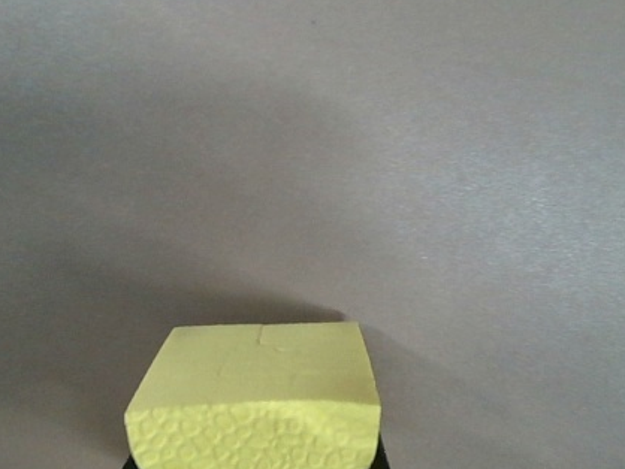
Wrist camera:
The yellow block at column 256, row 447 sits 12.4 cm from the camera.
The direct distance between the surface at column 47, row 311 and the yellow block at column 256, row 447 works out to 10.9 cm.
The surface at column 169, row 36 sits 18.5 cm from the camera.
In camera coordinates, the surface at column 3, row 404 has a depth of 20.0 cm.
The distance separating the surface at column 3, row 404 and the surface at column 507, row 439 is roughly 17.8 cm.
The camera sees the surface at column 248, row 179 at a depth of 19.0 cm.
